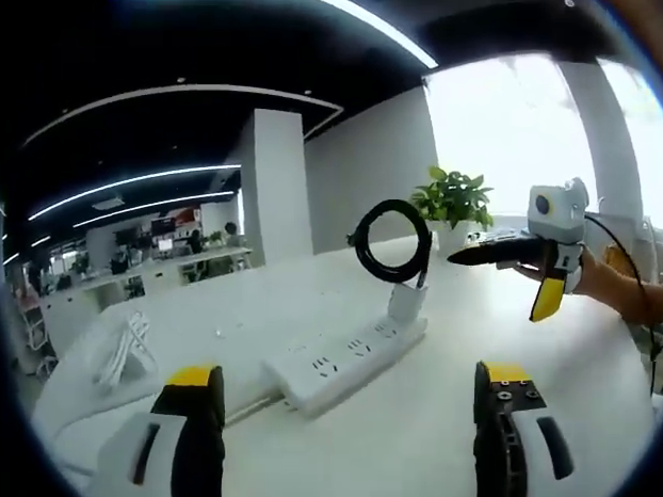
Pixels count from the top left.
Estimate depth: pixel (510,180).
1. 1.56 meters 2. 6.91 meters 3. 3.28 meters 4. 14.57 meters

1

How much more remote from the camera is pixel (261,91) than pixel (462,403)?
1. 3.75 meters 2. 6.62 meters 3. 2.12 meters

3

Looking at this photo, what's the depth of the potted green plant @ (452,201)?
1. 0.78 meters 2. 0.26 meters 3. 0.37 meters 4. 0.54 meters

1

